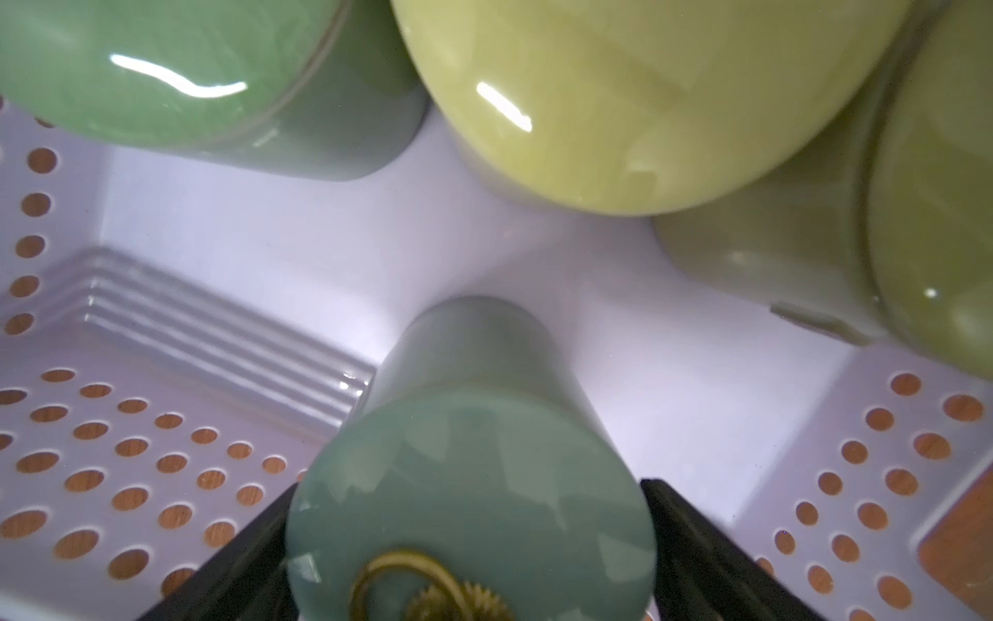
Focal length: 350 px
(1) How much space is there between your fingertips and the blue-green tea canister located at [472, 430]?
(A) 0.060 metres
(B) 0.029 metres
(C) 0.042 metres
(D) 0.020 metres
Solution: (C)
